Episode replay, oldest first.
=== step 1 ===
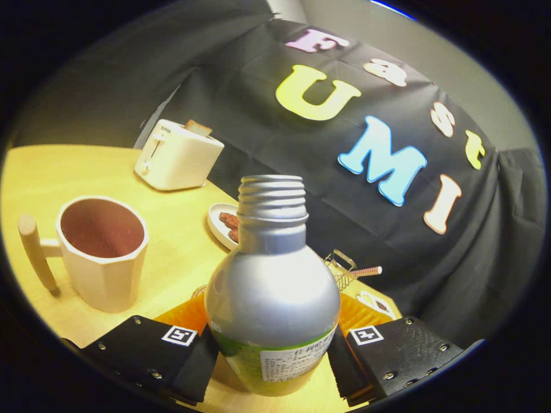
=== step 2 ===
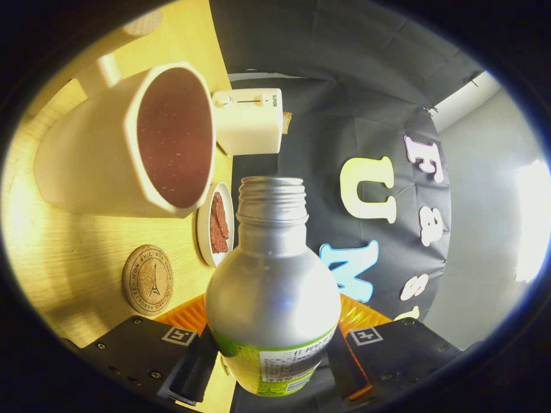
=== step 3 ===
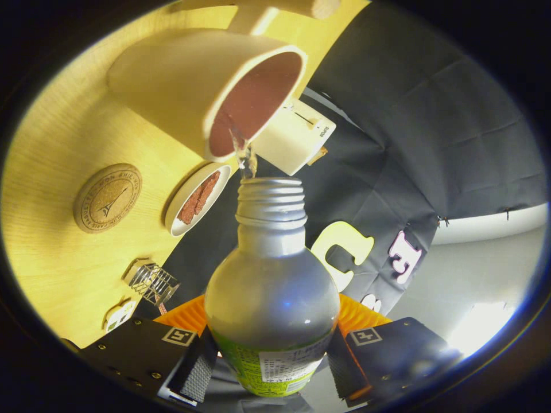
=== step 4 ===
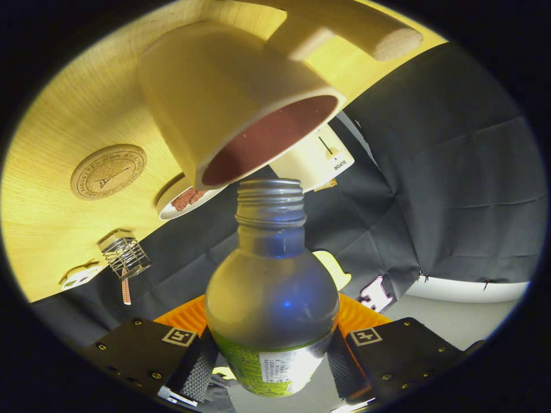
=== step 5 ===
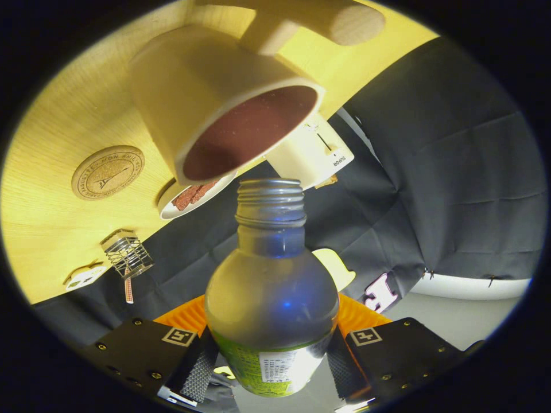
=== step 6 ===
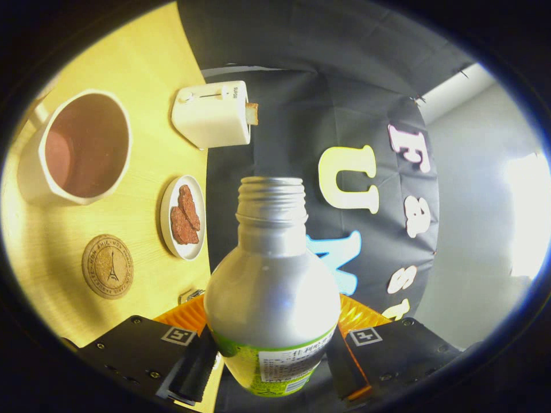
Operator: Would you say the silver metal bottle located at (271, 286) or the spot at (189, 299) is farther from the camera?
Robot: the spot at (189, 299)
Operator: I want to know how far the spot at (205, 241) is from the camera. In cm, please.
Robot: 56.2 cm
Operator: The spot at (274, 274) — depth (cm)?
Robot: 6.9 cm
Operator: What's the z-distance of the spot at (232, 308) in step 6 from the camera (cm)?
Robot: 6.5 cm
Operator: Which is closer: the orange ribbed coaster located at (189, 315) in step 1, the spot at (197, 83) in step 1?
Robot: the orange ribbed coaster located at (189, 315) in step 1
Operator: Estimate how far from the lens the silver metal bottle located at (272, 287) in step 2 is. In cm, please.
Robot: 6.7 cm
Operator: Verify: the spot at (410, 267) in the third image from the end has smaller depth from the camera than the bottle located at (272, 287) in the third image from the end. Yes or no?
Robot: no
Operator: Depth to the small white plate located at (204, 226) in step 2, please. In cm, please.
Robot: 31.5 cm
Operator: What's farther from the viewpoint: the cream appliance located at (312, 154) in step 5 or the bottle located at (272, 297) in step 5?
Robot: the cream appliance
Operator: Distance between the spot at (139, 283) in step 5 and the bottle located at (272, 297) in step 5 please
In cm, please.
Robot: 81.4 cm
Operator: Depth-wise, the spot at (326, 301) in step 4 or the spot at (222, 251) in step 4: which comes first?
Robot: the spot at (326, 301) in step 4
